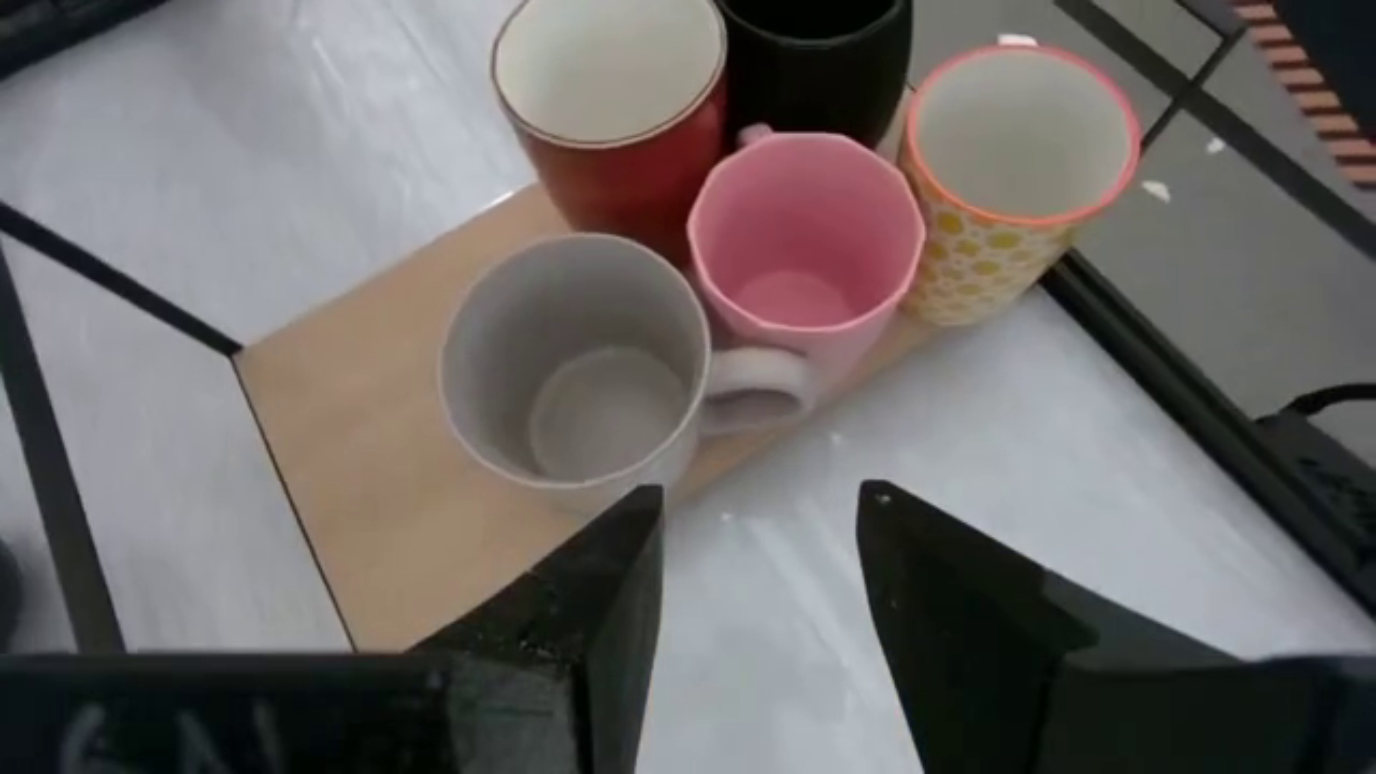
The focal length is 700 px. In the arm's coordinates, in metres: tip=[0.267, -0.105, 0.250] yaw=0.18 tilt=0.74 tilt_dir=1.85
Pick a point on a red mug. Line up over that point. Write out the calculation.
Red mug: pixel (609, 65)
Where the gripper would land: (756, 619)
Gap right in the image ≈ -0.051 m
Gap up in the image ≈ 0.190 m
Image right, in the arm's axes = (cos(yaw), sin(yaw)) = (cos(0.18), sin(0.18)) = (0.984, 0.179)
Image up, in the arm's axes = (-sin(yaw), cos(yaw)) = (-0.179, 0.984)
Move = gap right · image right + gap up · image up = -0.051 · (0.984, 0.179) + 0.190 · (-0.179, 0.984) = (-0.084, 0.178) m
New position = tip + move = (0.267, -0.105) + (-0.084, 0.178) = (0.183, 0.073) m
Distance to move = √((-0.084)² + 0.178²) = 0.197 m
Lined up already (within 0.02 m)? 0.197 ≥ 0.02, so no
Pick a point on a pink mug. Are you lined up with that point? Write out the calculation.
Pink mug: pixel (805, 218)
Where the gripper would land: (756, 619)
Gap right in the image ≈ 0.026 m
Gap up in the image ≈ 0.163 m
Image right, in the arm's axes = (cos(yaw), sin(yaw)) = (cos(0.18), sin(0.18)) = (0.984, 0.179)
Image up, in the arm's axes = (-sin(yaw), cos(yaw)) = (-0.179, 0.984)
Move = gap right · image right + gap up · image up = 0.026 · (0.984, 0.179) + 0.163 · (-0.179, 0.984) = (-0.004, 0.165) m
New position = tip + move = (0.267, -0.105) + (-0.004, 0.165) = (0.263, 0.060) m
Distance to move = √((-0.004)² + 0.165²) = 0.165 m
Lined up (within 0.02 m)? 0.165 ≥ 0.02, so no
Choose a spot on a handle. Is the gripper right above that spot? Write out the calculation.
Handle: pixel (762, 385)
Where the gripper would land: (756, 619)
Gap right in the image ≈ 0.003 m
Gap up in the image ≈ 0.074 m
Image right, in the arm's axes = (cos(yaw), sin(yaw)) = (cos(0.18), sin(0.18)) = (0.984, 0.179)
Image up, in the arm's axes = (-sin(yaw), cos(yaw)) = (-0.179, 0.984)
Move = gap right · image right + gap up · image up = 0.003 · (0.984, 0.179) + 0.074 · (-0.179, 0.984) = (-0.010, 0.073) m
New position = tip + move = (0.267, -0.105) + (-0.010, 0.073) = (0.257, -0.032) m
Distance to move = √((-0.010)² + 0.073²) = 0.074 m
Lined up (within 0.02 m)? 0.074 ≥ 0.02, so no
